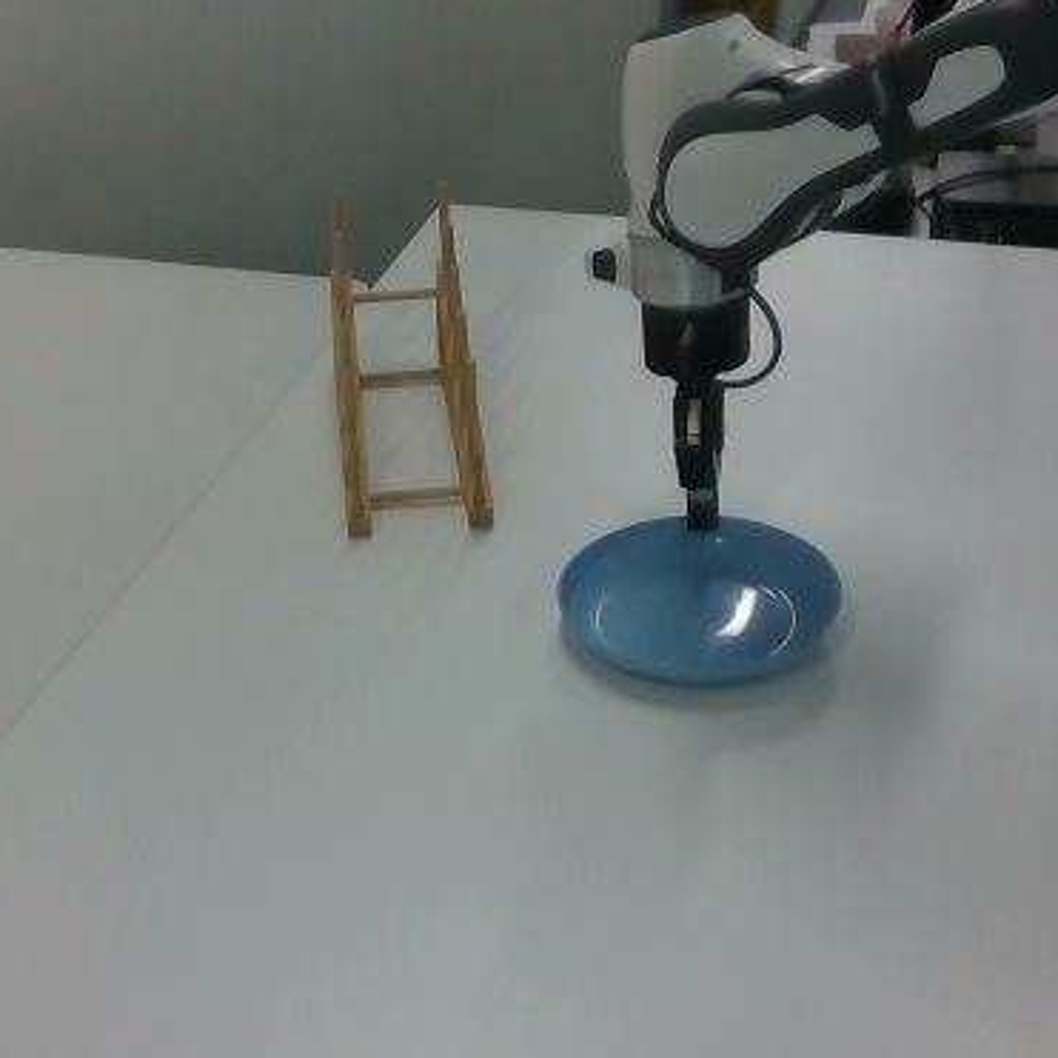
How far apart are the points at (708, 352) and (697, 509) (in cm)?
13.1
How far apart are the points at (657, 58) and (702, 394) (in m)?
0.232
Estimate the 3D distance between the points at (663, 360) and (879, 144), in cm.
26.9
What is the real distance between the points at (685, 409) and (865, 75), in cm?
30.0
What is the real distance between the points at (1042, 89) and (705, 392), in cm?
33.6
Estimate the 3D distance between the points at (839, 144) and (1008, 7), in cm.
11.1
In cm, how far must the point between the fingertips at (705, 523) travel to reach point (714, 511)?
1.8
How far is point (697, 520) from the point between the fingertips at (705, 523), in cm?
2.0
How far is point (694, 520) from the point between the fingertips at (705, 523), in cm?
2.0
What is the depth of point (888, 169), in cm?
99.6
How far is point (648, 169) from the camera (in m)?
1.166
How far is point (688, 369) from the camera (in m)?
1.226
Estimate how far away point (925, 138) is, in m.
0.976
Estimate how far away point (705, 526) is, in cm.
131.2
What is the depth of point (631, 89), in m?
1.156
